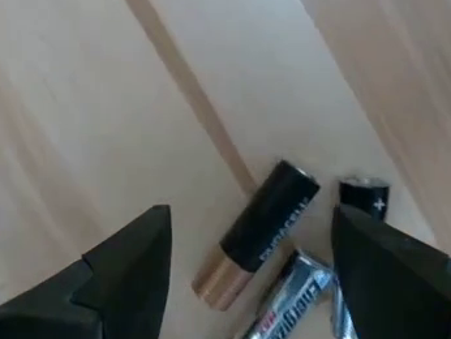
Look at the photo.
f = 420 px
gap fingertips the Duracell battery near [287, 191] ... 1.9 centimeters
